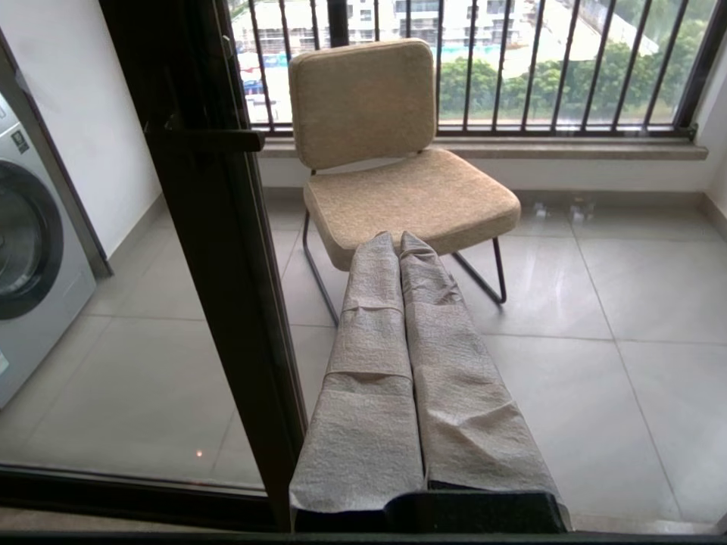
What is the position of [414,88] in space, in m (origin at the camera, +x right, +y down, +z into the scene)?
(0.173, -0.614, 1.674)

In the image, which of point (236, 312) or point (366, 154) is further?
point (366, 154)

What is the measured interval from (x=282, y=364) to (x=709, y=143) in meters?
1.974

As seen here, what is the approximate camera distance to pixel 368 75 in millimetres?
1605

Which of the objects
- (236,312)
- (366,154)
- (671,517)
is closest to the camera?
(236,312)

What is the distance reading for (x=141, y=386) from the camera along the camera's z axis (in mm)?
1507

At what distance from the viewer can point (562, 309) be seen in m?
1.651

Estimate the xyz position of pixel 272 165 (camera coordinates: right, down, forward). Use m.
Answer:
(-0.398, -0.463, 2.168)

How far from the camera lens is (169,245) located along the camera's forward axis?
202.1 cm

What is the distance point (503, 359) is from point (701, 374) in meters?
0.554

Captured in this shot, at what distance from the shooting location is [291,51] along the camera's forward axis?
6.547ft

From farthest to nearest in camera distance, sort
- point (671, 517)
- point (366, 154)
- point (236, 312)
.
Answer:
point (366, 154) → point (671, 517) → point (236, 312)

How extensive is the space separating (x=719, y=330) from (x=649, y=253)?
0.384 metres

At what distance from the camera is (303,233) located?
6.680 feet

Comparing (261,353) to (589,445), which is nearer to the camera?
(261,353)

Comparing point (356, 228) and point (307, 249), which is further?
point (307, 249)

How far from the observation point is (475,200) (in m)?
1.512

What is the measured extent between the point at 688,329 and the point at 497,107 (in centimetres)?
109.1

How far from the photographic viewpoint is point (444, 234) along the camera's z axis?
4.600 feet

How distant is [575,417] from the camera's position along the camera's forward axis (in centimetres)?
134.3

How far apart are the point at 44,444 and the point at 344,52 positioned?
1.468m

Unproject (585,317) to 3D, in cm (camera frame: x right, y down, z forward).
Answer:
(72.9, 15.2, 161.6)

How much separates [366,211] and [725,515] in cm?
116.9
